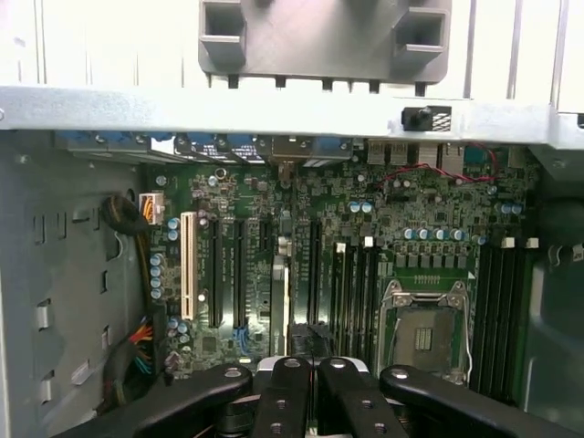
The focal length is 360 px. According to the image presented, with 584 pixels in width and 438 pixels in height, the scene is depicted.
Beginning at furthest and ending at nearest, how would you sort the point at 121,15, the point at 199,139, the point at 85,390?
the point at 121,15 → the point at 85,390 → the point at 199,139

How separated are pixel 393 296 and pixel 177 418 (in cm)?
24.3

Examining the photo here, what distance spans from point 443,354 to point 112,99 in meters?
0.309

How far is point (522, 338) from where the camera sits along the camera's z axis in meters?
0.307

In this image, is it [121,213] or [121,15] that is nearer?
[121,213]

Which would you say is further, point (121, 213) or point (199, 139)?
point (121, 213)

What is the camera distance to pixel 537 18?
30.1 centimetres

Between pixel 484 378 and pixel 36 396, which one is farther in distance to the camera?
pixel 484 378

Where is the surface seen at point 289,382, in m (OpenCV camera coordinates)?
(0.000, 0.043, 0.097)

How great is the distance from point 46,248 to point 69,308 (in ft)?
0.136

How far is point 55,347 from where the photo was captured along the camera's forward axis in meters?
0.187

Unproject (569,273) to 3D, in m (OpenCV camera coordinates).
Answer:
(0.211, 0.038, 0.269)

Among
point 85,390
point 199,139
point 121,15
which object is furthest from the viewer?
point 121,15

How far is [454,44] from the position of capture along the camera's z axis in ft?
0.990

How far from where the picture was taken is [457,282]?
30.3cm

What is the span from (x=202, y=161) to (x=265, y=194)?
0.056m

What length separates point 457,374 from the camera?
12.15 inches

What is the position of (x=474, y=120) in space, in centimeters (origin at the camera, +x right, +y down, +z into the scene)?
(7.3, -4.1, 14.2)

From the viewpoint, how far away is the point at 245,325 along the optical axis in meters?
0.301

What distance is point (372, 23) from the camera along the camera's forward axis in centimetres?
29.3

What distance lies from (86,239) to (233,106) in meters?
0.138

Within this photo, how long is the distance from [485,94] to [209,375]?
32.0 centimetres

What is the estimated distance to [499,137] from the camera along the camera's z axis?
5.60 inches
